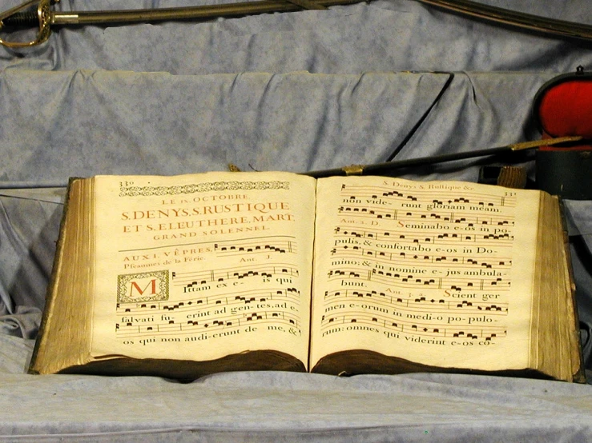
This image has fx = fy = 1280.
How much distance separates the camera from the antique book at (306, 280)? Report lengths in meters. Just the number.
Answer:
1.69
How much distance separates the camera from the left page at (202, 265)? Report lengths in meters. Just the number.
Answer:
1.69
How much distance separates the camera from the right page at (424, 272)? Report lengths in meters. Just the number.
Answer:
1.70
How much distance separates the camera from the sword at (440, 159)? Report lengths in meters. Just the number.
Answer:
1.94
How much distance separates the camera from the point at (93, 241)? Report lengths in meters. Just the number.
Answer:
1.71
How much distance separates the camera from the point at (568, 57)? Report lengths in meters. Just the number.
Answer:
2.07
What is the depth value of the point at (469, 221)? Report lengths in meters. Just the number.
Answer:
1.74
